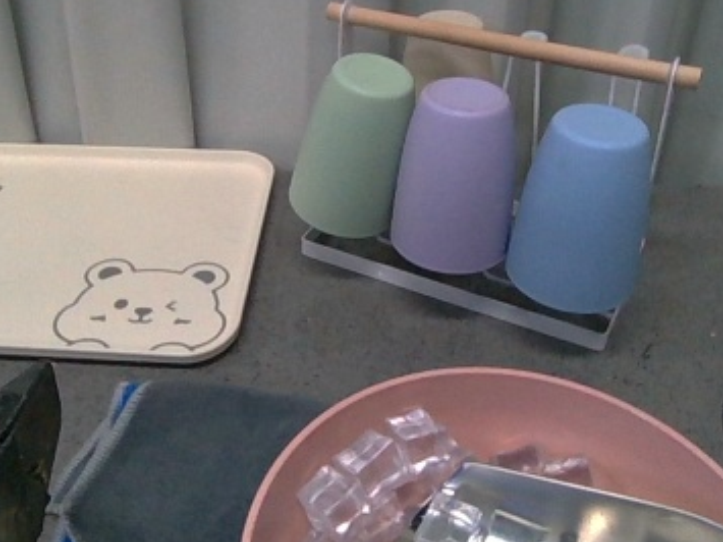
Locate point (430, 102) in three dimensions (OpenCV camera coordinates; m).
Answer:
(0.041, -0.100, 0.480)

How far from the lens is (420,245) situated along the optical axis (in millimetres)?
520

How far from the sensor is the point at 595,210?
0.455 metres

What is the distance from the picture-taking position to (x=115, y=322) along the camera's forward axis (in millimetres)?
546

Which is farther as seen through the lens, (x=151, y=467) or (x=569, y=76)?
(x=569, y=76)

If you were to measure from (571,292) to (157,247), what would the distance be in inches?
12.20

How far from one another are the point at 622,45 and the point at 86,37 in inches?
17.67

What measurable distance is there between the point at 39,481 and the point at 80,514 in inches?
13.68

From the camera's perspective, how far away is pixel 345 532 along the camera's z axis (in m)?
0.342

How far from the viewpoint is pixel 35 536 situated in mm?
94

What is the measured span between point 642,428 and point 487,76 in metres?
0.279

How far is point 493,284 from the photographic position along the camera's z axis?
1.844 ft

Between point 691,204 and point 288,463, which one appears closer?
point 288,463

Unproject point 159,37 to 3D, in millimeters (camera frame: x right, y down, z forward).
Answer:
(-169, -195, 655)

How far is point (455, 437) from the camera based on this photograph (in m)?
0.378

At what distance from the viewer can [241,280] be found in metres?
0.585

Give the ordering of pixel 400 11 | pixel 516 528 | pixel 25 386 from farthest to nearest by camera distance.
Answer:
pixel 400 11 > pixel 516 528 > pixel 25 386

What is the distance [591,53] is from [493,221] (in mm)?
121

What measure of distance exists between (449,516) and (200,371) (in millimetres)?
228

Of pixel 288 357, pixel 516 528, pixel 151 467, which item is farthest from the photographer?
pixel 288 357

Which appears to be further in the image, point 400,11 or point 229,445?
point 400,11

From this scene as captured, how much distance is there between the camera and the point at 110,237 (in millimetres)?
625

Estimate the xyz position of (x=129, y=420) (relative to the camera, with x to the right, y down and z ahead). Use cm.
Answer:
(-12.9, 8.3, 45.1)
